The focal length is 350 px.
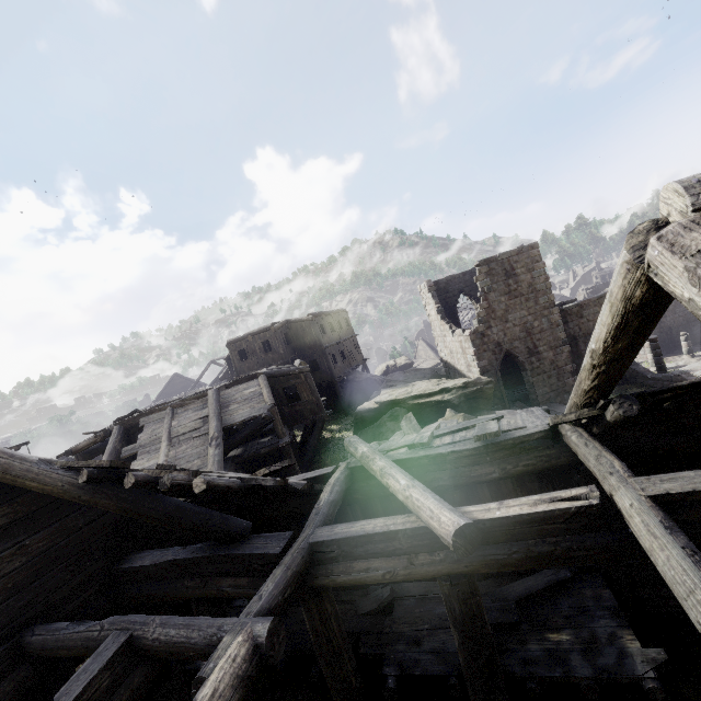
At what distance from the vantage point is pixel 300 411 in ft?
60.5

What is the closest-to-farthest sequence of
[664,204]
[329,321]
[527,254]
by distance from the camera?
[664,204]
[527,254]
[329,321]

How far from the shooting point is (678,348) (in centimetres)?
3203

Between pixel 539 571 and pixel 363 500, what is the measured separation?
152 inches

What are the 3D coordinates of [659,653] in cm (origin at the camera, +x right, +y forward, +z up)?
(460, 521, -450)

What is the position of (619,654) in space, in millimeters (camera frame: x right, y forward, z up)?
(4112, 5359, -4648)

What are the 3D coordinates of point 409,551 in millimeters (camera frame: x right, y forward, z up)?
(861, 5148, -2952)

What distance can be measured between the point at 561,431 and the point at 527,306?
1705cm

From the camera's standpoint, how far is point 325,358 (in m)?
28.5

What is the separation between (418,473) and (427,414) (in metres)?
12.7

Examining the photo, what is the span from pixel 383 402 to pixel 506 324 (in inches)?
351

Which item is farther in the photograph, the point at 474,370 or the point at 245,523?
the point at 474,370

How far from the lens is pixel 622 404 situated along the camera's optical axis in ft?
14.4

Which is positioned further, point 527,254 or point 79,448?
point 527,254

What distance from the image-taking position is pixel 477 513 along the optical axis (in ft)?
16.1

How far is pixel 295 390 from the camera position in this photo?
2941 cm

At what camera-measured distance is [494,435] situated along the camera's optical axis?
22.0ft

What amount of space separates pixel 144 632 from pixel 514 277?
22.6 meters

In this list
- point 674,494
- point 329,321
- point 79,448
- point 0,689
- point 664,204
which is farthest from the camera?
point 329,321

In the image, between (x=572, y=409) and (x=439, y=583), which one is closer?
(x=439, y=583)

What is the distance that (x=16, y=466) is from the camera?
5441 millimetres

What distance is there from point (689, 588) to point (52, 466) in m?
8.32

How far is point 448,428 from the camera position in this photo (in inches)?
340
